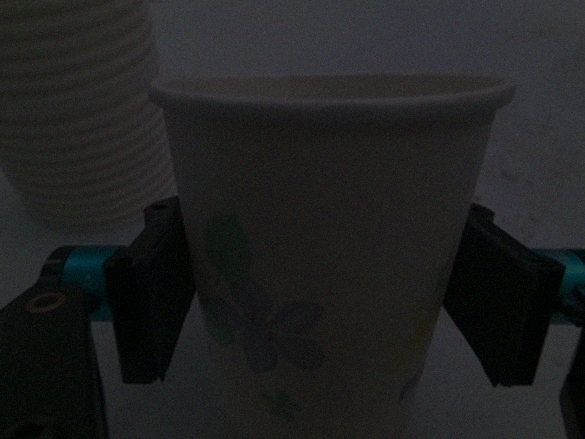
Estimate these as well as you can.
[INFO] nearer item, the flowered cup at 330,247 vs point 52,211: the flowered cup at 330,247
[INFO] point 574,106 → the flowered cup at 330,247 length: 0.271 m
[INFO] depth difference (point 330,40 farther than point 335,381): 0.237 m
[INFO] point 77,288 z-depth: 0.069 m
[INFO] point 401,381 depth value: 0.086 m
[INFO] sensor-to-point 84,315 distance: 0.062 m
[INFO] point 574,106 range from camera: 0.258 m
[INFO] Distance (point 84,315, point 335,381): 0.048 m
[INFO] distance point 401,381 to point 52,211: 0.145 m
